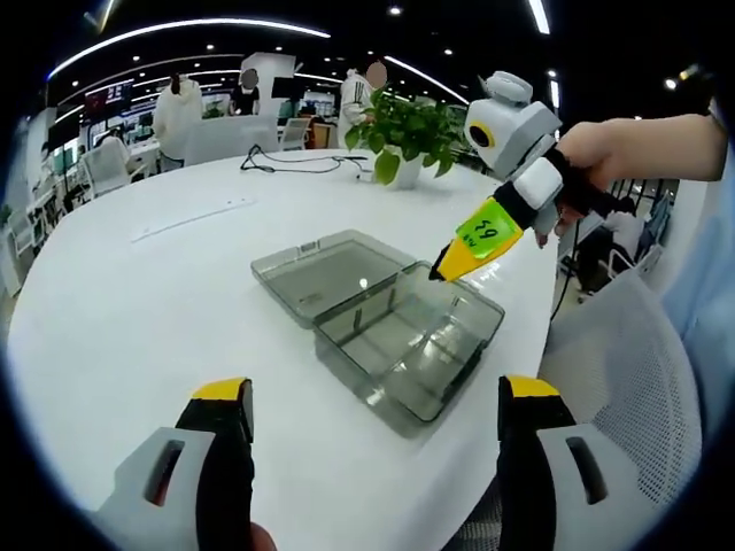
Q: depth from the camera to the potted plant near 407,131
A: 56.1 cm
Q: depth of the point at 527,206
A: 12.7 cm
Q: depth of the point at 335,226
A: 41.5 cm
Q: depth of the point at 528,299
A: 33.9 cm
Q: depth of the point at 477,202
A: 77.2 cm
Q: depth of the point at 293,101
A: 283.8 cm
